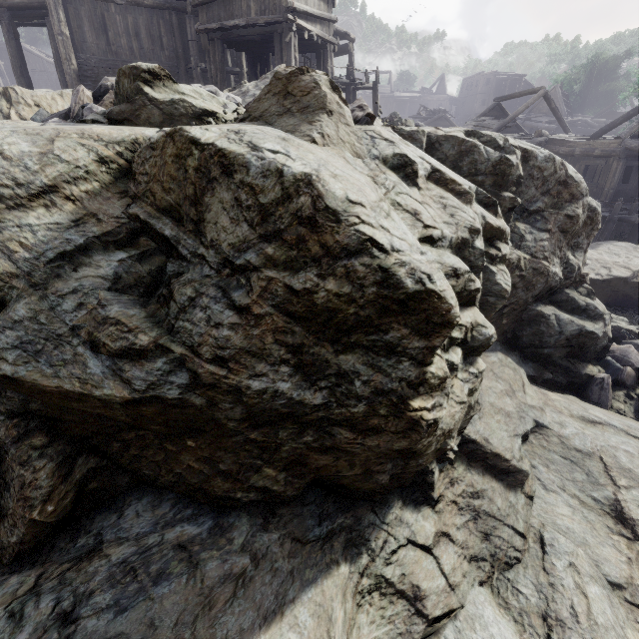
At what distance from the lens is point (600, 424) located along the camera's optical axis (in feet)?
21.4

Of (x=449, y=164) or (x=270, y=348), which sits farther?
(x=449, y=164)

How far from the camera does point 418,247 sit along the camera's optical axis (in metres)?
2.87

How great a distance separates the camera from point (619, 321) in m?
11.8

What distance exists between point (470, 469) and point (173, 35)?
22407 millimetres

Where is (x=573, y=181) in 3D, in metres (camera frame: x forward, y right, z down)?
(7.36, 5.85, -3.19)

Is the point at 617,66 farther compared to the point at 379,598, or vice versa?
the point at 617,66

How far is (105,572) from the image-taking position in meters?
2.81

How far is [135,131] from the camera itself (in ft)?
10.1

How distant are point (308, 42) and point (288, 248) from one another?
44.6ft

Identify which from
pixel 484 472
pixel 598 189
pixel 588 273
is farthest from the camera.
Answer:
pixel 598 189

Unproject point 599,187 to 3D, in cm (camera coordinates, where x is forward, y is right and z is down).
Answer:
(1802, 1579, -746)

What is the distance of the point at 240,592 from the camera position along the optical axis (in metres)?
2.98

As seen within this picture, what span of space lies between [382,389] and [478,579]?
3.70 metres

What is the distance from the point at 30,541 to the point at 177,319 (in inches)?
99.1

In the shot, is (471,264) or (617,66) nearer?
(471,264)

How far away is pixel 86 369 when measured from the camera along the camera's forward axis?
2387 millimetres

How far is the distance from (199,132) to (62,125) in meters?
2.44

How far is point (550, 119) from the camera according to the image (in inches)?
1529

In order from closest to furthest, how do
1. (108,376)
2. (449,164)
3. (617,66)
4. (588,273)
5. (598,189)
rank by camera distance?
(108,376) → (449,164) → (588,273) → (598,189) → (617,66)

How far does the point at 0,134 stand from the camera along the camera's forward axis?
276 cm

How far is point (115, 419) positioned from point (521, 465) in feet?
18.9

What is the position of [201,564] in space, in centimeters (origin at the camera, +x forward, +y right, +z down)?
(300, -111, 230)
